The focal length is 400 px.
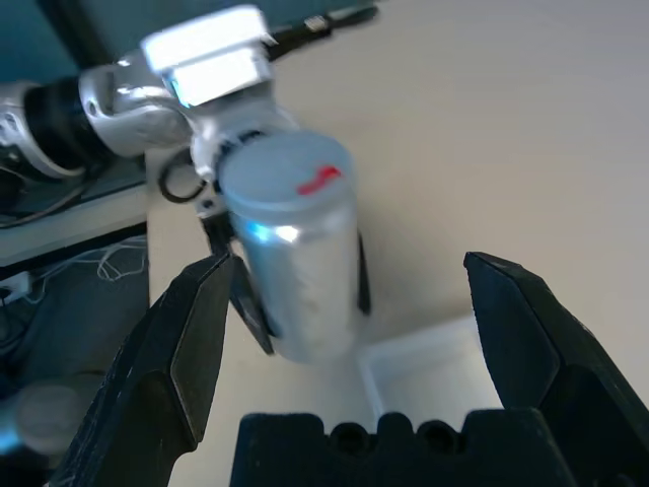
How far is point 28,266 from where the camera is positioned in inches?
46.52

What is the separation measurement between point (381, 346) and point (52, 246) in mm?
1215

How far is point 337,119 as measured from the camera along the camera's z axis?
465 mm

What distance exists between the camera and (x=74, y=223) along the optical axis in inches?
47.66

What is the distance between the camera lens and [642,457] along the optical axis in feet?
0.201

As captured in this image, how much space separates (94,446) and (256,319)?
5.25 inches

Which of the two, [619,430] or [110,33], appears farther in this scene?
[110,33]

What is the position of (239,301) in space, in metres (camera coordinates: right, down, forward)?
(-0.039, 0.029, 0.197)

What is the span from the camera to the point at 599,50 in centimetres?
47.8

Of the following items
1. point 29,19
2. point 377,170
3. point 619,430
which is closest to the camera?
point 619,430

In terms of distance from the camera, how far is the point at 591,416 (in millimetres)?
71

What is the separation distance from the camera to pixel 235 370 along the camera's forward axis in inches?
11.29

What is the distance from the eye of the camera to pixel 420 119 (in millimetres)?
444

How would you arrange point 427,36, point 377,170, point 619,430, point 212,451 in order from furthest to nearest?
point 427,36 → point 377,170 → point 212,451 → point 619,430

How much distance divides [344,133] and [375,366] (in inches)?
10.57

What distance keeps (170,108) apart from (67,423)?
1.171ft

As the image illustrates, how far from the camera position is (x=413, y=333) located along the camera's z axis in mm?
289

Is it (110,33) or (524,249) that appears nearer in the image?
(524,249)

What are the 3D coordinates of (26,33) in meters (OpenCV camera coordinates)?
(-0.741, -0.530, 1.003)

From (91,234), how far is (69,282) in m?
0.153

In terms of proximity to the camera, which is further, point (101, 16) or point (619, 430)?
point (101, 16)

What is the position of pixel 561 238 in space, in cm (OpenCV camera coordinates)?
(19.7, -0.3, 32.1)

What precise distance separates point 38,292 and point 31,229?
0.683 feet
